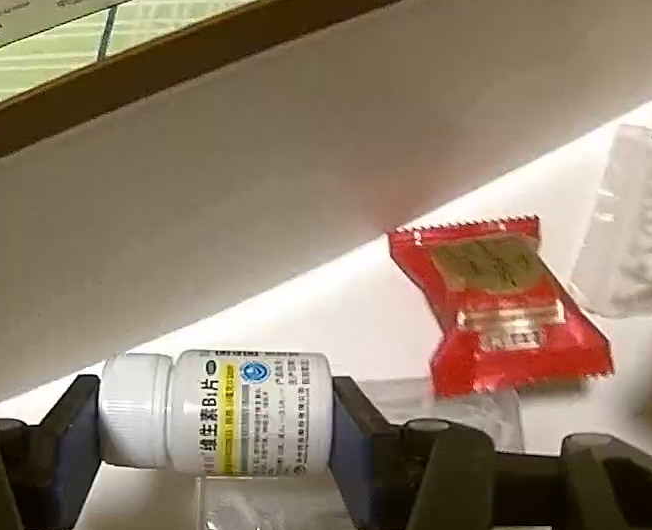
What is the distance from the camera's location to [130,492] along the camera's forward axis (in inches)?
7.90

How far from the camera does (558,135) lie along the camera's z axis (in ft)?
0.818

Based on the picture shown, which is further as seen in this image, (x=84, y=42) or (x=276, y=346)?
(x=84, y=42)

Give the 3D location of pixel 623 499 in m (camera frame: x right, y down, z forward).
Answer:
(0.039, 0.031, 0.088)

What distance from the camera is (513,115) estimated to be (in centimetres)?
21.8

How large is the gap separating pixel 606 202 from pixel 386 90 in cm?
11.9

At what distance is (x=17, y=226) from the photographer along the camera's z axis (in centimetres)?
14.4

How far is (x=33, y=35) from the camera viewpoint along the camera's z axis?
27.9cm

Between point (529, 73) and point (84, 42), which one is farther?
point (84, 42)

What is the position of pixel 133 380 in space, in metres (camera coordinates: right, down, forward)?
(-0.037, 0.023, 0.139)

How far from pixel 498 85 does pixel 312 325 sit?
0.295 feet

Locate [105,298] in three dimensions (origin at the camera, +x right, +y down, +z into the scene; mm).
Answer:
(-57, 9, 186)

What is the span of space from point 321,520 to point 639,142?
0.180 meters

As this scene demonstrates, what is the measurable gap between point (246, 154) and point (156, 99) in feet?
0.108

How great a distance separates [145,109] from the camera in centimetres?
13.7

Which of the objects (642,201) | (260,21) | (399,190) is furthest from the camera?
(642,201)

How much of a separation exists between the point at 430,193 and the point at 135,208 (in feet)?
0.341

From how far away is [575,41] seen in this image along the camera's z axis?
201mm

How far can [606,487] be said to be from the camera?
0.274 ft

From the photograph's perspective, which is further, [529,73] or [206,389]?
[529,73]

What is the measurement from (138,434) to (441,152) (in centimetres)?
12.2

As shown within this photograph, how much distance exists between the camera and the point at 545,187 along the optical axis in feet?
0.832

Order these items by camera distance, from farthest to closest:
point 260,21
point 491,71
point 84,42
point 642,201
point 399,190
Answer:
point 84,42, point 642,201, point 399,190, point 491,71, point 260,21
